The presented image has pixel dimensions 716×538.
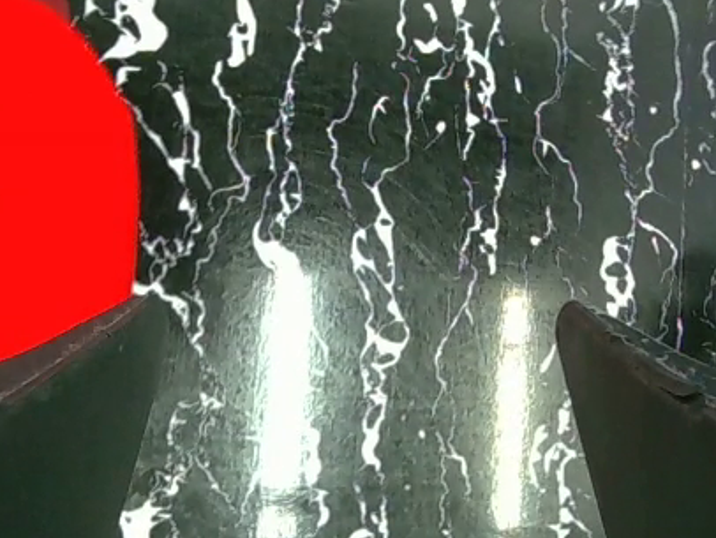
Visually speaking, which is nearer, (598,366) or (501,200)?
(598,366)

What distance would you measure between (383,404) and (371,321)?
47 millimetres

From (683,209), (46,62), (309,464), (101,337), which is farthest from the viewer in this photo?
(683,209)

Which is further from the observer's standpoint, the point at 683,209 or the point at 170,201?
the point at 683,209

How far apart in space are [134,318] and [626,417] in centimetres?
8.7

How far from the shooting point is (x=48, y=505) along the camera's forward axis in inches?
3.71

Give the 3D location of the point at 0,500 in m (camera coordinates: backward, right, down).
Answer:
(-0.081, -0.041, 0.027)

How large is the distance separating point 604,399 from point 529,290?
0.298m

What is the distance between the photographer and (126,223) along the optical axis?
0.255m

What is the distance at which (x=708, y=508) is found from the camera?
89 millimetres

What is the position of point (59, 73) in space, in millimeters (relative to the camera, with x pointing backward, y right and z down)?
(-237, -104, -68)

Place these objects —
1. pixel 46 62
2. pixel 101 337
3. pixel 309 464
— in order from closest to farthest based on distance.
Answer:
pixel 101 337, pixel 46 62, pixel 309 464

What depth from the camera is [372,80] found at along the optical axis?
15.06 inches

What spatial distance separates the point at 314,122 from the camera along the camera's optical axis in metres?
0.373

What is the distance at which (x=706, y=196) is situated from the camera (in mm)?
457

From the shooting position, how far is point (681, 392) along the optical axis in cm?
9.5

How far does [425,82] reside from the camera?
1.288 feet

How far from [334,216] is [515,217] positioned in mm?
113

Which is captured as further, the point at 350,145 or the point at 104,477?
the point at 350,145

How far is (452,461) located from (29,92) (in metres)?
0.292

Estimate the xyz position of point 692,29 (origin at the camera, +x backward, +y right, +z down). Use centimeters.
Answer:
(-45.2, 22.8, -16.3)

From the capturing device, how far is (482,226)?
405mm

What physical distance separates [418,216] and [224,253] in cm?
11.1
